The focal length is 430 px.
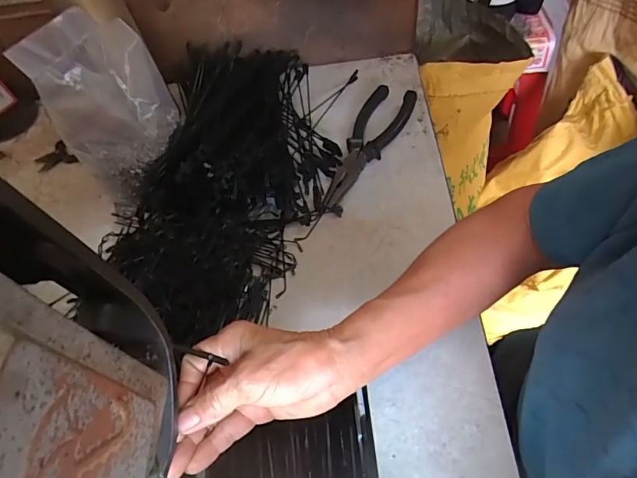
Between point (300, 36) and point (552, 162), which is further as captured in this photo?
point (552, 162)

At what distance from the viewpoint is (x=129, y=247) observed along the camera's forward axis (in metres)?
0.430

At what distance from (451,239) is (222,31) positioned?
39.3cm

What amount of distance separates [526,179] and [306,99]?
54.2 cm

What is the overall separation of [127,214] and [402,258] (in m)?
0.291

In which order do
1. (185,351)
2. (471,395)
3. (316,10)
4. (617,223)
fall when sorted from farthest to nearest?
(316,10) > (471,395) > (185,351) > (617,223)

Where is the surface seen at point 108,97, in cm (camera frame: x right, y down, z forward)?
(-18.6, -12.6, 39.6)

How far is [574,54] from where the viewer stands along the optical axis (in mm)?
890

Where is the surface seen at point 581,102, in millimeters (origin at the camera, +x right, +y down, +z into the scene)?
(551, -284, 874)

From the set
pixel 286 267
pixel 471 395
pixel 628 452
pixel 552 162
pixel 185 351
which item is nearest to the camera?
pixel 628 452

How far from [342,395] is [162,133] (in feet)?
1.032

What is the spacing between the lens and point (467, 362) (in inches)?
13.41

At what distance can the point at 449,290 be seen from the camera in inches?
12.05

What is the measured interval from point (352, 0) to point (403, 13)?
66 mm

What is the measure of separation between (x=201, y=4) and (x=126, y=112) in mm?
186

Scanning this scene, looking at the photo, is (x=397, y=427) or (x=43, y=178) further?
(x=43, y=178)

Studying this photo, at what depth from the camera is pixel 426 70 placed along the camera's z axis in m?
0.579

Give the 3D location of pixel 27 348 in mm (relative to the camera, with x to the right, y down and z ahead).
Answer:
(-85, 32, 132)

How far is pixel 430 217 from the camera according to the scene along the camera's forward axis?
42.2cm

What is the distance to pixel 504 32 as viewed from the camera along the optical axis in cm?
68.2

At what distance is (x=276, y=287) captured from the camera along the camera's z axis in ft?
1.330

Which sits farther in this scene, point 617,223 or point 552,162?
point 552,162

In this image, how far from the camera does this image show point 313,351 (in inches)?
10.60
